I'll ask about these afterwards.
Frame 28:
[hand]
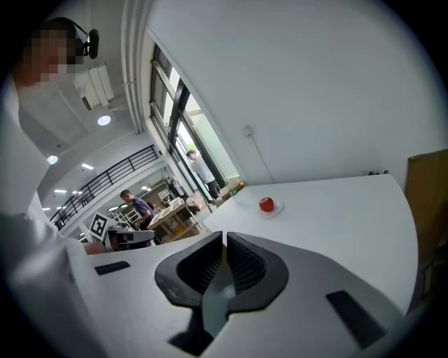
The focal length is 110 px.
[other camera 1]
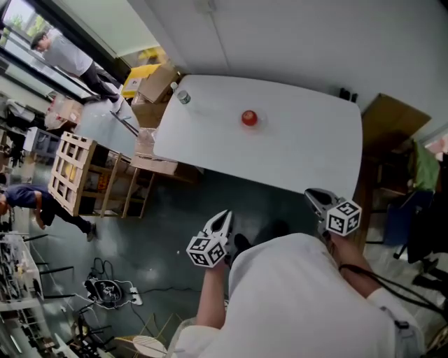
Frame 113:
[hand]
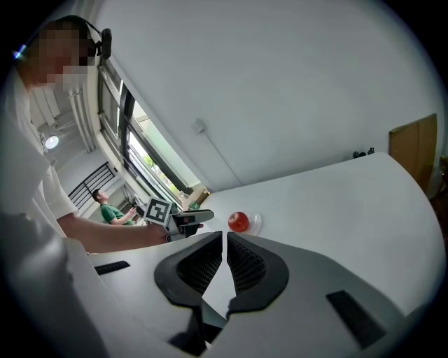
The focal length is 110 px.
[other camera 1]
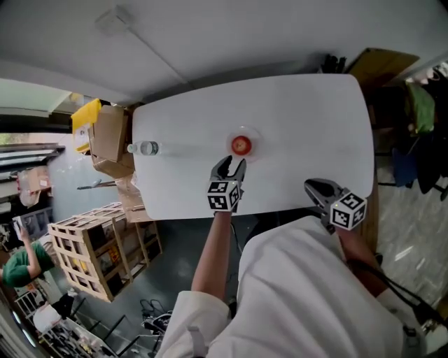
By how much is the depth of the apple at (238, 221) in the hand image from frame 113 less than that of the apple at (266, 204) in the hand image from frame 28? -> 0.15 m.
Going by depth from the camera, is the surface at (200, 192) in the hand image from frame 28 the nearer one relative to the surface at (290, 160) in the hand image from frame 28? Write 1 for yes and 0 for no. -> 0
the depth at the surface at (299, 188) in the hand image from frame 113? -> 0.38 m.
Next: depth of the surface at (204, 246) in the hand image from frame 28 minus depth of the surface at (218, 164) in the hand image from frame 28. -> -1.91 m.
